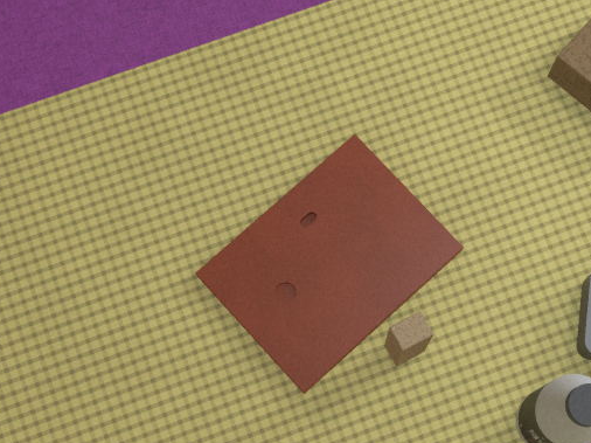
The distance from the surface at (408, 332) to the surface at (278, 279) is 15 cm.
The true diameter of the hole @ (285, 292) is 2 cm.
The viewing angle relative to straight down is 15 deg.
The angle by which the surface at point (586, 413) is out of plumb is 90 deg.
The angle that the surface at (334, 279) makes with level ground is 0 deg.
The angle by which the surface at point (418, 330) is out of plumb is 90 deg.
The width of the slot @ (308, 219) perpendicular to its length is 1 cm.
